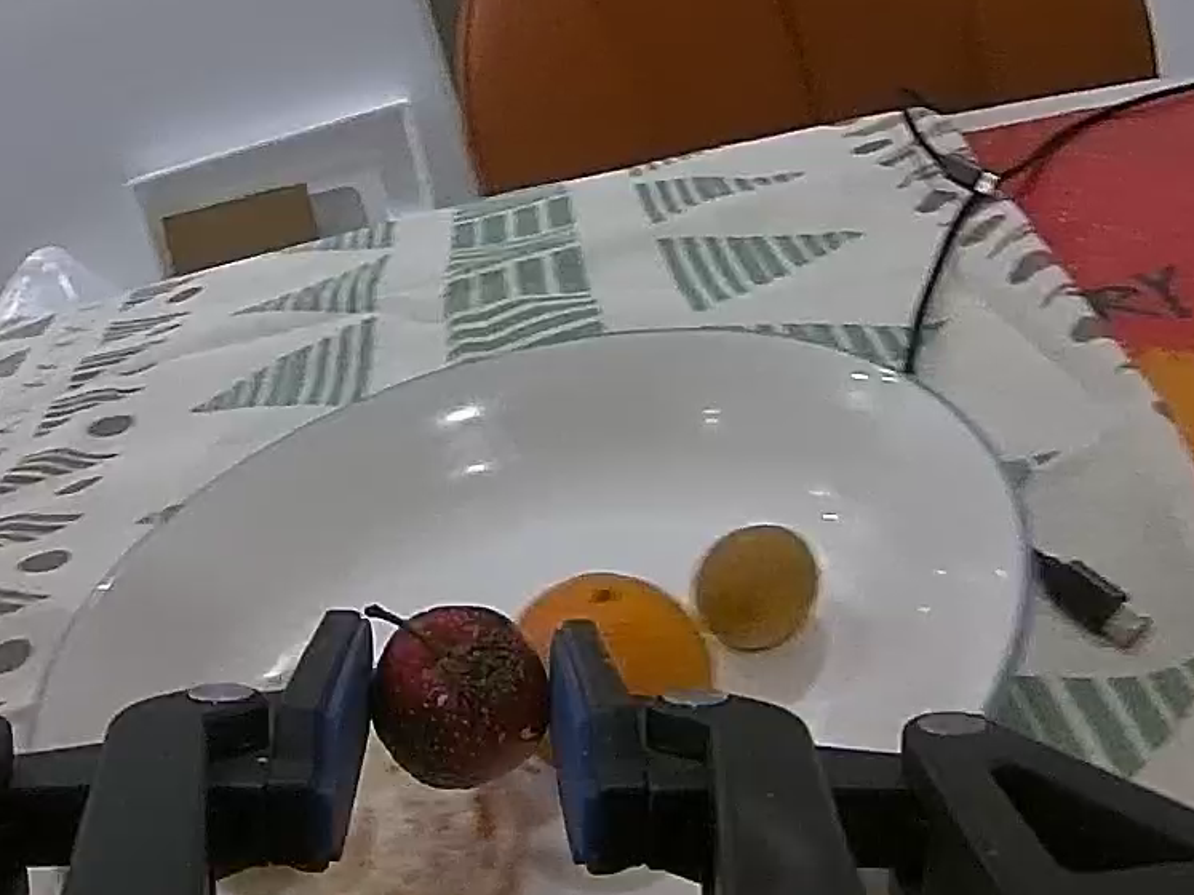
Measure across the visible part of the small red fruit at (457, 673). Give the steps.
Real size ≈ 1.9 cm
Edge pixels: (456, 606), (460, 788)
Size in pixels = √((460 - 456)² + (788 - 606)²) = 182 px
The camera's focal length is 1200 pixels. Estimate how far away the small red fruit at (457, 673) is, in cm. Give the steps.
Distance from the camera = focal length × real size / size in pixels = 1200 × 1.9 / 182 = 12.5 cm
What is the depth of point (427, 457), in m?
0.312
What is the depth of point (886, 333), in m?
0.350
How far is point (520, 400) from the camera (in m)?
0.314
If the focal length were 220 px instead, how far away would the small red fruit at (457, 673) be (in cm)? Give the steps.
Distance from the camera = focal length × real size / size in pixels = 220 × 1.9 / 182 = 2.3 cm
